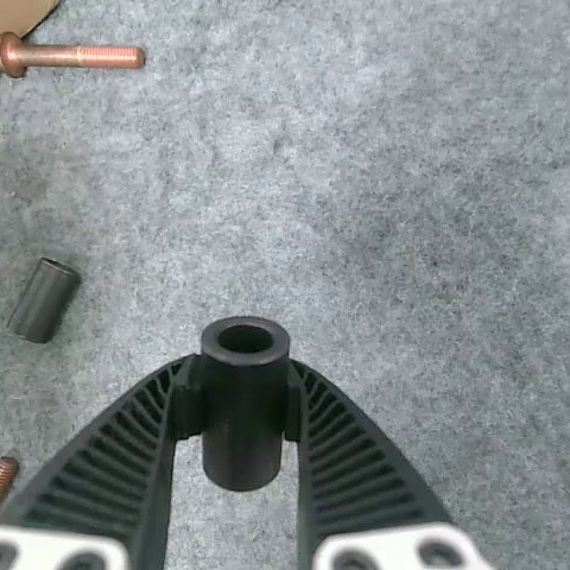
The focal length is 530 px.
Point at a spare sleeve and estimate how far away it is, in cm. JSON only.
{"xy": [43, 301], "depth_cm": 23.4}
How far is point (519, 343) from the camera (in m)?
0.195
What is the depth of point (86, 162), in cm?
25.0
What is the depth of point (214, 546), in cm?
21.2
